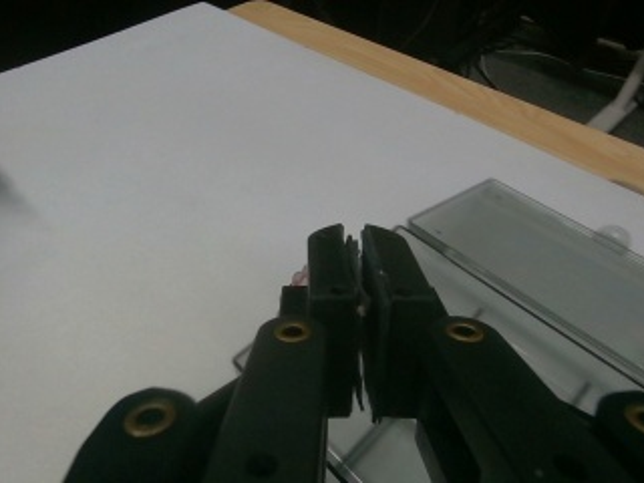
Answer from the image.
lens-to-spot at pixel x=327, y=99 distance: 17 inches
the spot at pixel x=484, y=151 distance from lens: 15 inches
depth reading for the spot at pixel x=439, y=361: 3 inches
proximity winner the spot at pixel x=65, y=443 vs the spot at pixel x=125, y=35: The spot at pixel x=65, y=443
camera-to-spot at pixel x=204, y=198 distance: 13 inches
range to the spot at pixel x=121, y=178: 14 inches
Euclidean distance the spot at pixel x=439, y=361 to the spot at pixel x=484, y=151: 14 inches
